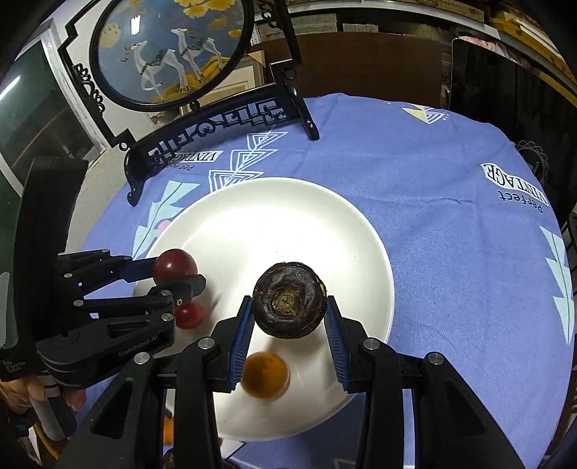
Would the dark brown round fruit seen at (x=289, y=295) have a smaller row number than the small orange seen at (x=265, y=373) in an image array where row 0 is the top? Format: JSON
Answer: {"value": "yes"}
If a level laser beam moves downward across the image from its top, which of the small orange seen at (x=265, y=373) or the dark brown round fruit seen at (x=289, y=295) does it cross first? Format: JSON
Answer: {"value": "the dark brown round fruit"}
